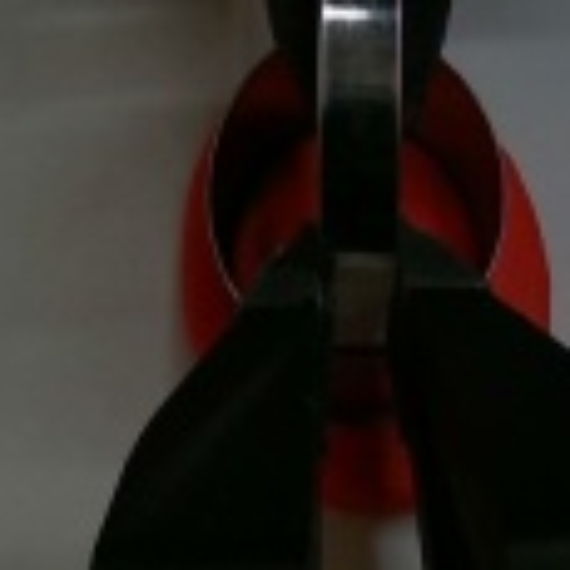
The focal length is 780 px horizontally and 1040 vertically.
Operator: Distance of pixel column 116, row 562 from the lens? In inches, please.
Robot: 2.9
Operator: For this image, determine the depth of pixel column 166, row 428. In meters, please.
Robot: 0.095
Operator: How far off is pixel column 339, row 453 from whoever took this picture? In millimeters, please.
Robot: 162
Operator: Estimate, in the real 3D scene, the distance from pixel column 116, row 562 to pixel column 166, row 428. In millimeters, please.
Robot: 22
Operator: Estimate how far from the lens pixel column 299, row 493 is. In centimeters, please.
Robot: 8.4
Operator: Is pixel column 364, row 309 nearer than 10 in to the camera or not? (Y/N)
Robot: Y
